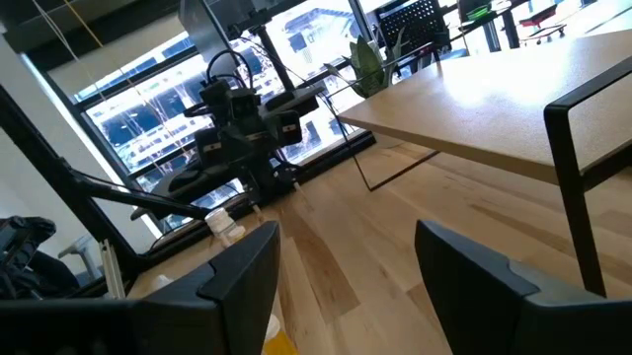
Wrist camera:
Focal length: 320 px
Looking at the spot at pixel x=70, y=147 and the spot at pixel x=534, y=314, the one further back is the spot at pixel x=70, y=147.
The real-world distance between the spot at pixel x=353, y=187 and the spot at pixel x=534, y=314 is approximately 22.4 inches.
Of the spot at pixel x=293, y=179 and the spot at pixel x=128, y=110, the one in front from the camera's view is the spot at pixel x=293, y=179.
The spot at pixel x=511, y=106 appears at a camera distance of 9.5 inches.
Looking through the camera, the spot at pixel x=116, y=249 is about 27.9 inches away.
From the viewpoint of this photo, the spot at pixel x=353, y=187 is 24.6 inches away.
